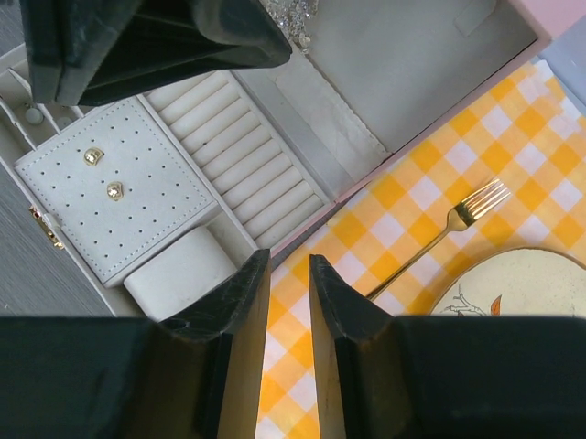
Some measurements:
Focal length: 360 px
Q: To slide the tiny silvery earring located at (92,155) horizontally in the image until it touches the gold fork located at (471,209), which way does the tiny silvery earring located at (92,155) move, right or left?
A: right
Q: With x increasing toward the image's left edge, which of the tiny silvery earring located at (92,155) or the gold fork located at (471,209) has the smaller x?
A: the gold fork
